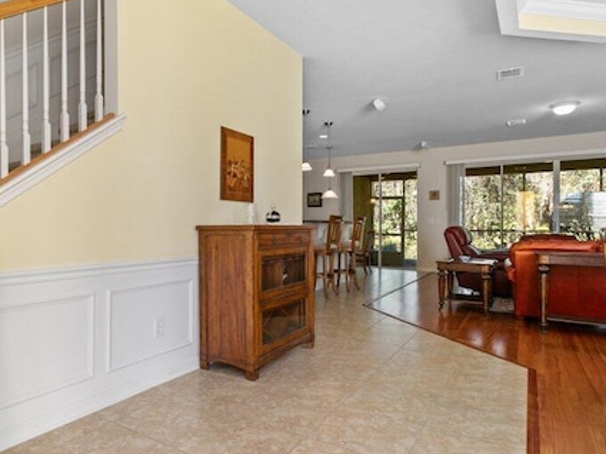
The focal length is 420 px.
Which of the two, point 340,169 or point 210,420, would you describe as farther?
point 340,169

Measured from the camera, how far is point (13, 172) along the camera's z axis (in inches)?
68.2

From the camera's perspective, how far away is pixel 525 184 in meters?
8.91

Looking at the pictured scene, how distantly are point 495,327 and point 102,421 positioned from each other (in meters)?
3.75

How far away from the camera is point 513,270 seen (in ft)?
15.4

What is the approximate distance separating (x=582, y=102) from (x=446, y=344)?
4.61m

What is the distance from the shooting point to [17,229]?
5.72 ft

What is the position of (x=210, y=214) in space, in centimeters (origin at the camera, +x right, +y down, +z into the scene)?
(-69, -9, 299)

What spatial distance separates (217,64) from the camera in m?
3.09

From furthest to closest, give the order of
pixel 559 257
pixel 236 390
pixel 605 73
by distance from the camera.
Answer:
pixel 605 73 → pixel 559 257 → pixel 236 390

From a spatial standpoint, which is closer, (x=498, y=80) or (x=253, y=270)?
(x=253, y=270)

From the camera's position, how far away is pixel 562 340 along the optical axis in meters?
3.98

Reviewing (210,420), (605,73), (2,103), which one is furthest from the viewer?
(605,73)

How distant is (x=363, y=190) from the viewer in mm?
10837

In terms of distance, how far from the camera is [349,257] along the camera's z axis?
724 centimetres

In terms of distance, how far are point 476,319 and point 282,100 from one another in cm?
308

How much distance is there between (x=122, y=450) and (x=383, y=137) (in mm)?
7344

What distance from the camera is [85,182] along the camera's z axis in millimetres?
2044

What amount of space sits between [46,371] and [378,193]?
31.0 ft

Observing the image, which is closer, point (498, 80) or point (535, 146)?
point (498, 80)

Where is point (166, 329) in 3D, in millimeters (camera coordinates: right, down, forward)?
(-886, 662, 2575)

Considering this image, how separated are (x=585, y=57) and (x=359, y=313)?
138 inches

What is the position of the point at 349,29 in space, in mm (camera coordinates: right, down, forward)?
(379, -1724, 3772)
